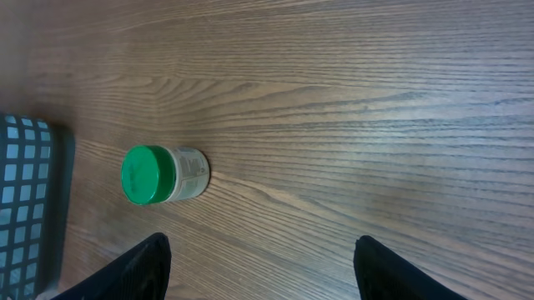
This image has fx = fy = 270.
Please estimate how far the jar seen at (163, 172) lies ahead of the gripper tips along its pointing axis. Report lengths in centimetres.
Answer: 17.7
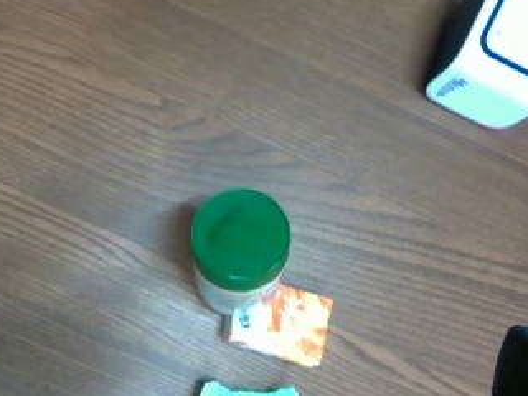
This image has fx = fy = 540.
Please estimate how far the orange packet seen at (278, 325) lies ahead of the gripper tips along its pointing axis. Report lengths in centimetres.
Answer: 24.0
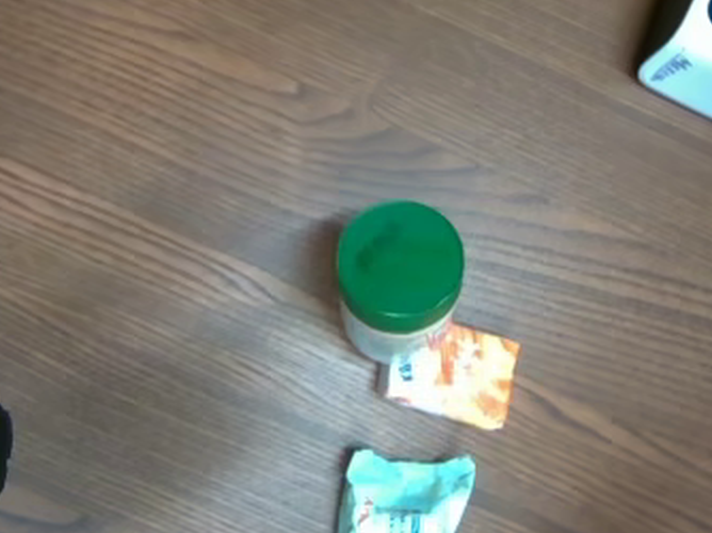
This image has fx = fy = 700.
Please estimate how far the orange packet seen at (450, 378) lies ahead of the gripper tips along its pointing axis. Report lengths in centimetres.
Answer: 24.1
